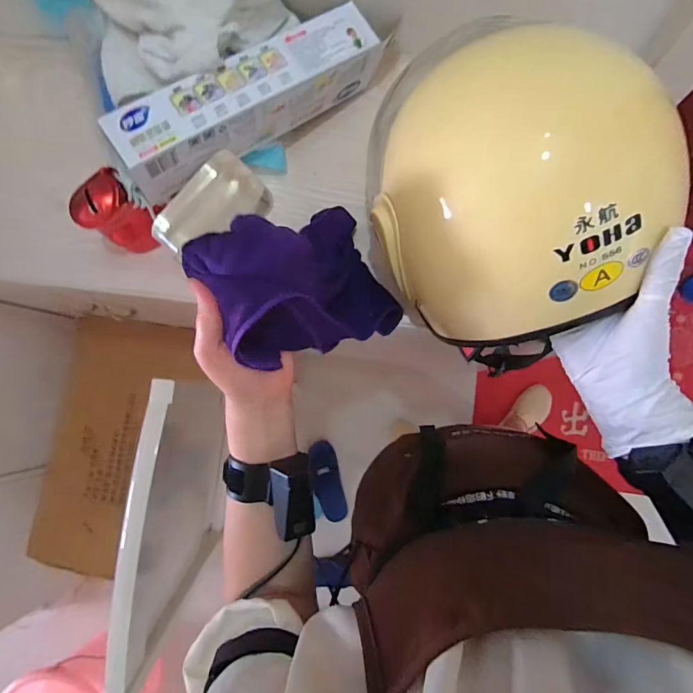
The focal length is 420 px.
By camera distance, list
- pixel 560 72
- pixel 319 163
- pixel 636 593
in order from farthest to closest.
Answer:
pixel 319 163 > pixel 560 72 > pixel 636 593

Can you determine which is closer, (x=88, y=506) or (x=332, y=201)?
(x=332, y=201)

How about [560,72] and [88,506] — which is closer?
[560,72]

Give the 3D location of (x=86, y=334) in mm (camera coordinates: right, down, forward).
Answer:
(-595, -29, 967)

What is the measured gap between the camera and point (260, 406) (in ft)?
1.16

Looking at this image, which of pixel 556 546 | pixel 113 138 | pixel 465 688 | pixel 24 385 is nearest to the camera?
pixel 465 688

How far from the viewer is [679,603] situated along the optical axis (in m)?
0.22

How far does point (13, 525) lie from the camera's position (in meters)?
1.06

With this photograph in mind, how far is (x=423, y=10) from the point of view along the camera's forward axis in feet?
1.44

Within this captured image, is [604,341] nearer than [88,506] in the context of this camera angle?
Yes

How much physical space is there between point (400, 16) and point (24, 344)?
110.8 centimetres

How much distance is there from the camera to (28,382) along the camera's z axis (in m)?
1.10

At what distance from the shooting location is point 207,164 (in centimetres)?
43.7

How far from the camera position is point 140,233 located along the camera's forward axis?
0.48m

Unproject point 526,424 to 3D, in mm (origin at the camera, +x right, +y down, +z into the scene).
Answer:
(532, 232, 1248)

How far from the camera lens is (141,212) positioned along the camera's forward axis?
1.514 feet

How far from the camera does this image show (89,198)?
433mm

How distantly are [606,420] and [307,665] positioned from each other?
0.27 metres

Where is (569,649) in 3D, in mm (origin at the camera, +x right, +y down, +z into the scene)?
(110, 149, 208)

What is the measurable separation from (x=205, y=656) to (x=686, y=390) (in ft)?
5.11

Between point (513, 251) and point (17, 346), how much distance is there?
1.19m

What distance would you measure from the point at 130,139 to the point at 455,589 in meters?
0.44

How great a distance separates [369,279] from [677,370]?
1360 millimetres
